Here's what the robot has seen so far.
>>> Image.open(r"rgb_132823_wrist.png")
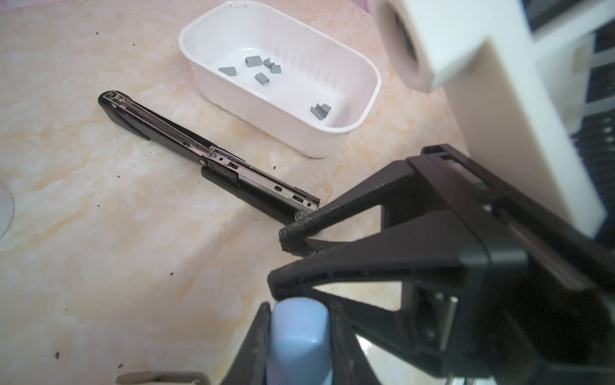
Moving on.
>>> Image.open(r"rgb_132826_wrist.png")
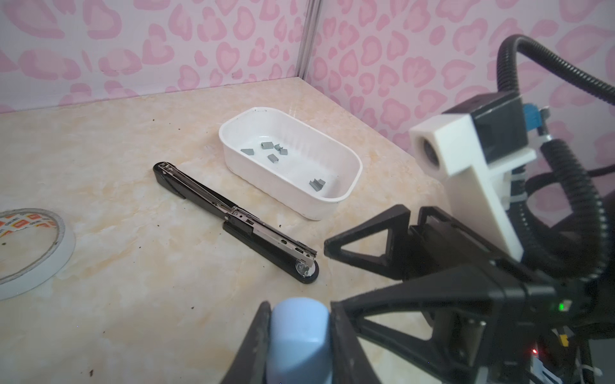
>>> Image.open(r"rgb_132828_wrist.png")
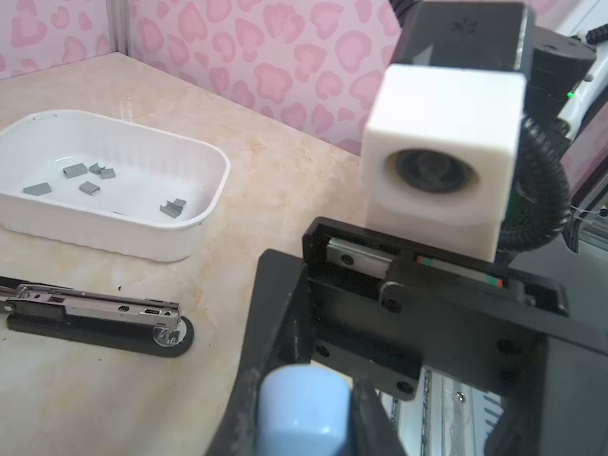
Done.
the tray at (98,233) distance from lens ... 34.0 centimetres.
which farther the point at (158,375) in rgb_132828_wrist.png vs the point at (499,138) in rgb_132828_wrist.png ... The point at (158,375) in rgb_132828_wrist.png.
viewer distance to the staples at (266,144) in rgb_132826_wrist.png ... 45.8 centimetres.
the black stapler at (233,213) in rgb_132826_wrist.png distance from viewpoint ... 31.0 centimetres.
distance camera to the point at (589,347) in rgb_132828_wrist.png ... 10.1 centimetres.
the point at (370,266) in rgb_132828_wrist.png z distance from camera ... 14.3 centimetres.
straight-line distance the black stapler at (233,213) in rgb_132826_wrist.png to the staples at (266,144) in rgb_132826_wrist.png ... 19.3 centimetres.
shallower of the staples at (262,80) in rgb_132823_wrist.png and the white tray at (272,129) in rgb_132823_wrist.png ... The white tray.
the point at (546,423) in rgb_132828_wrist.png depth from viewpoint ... 9.2 centimetres.
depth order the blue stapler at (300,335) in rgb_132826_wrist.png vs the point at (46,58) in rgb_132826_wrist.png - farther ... The point at (46,58) in rgb_132826_wrist.png.
